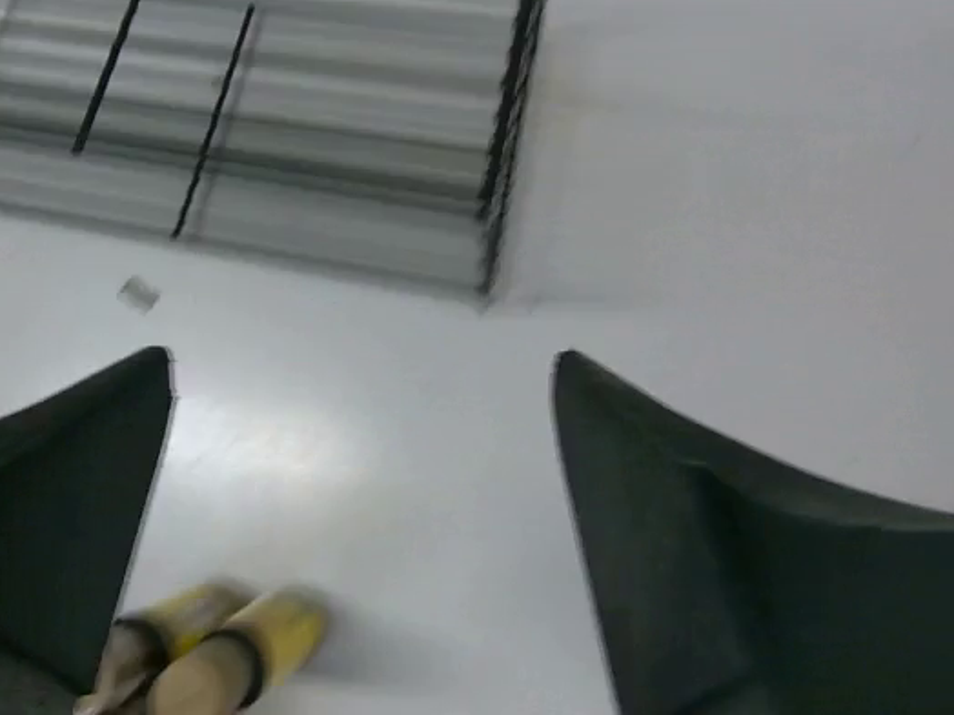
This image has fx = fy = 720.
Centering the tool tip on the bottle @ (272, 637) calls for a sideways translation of 4.7 centimetres to the left.
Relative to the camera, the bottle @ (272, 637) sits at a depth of 32.3 centimetres.
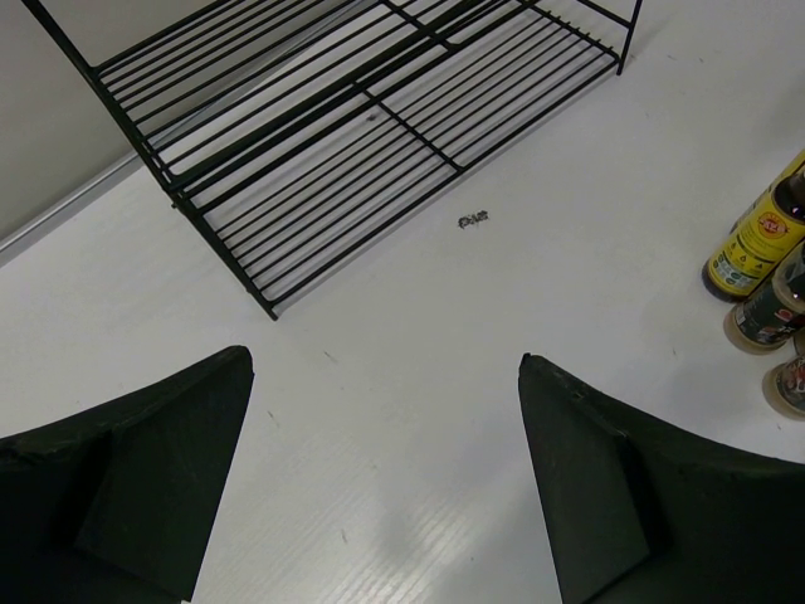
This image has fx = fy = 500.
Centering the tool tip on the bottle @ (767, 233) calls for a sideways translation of 24.2 centimetres to the right.
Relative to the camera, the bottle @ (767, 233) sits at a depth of 31.7 centimetres.
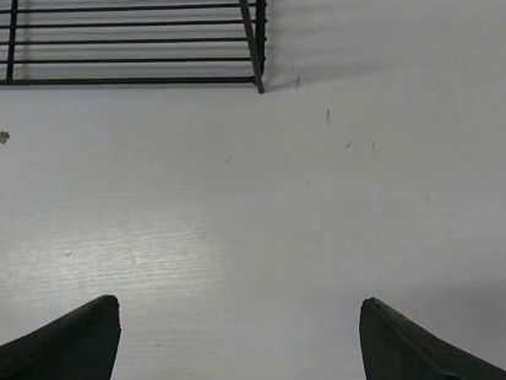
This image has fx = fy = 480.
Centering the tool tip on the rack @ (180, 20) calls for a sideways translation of 5.9 centimetres to the left.
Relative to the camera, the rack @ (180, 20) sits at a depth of 39.9 centimetres.
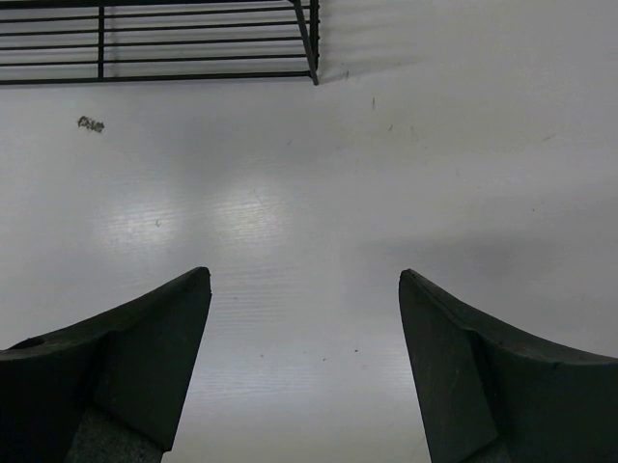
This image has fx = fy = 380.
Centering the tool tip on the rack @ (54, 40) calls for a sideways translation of 26.4 centimetres to the left.
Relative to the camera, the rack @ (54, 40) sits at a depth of 38.1 centimetres.
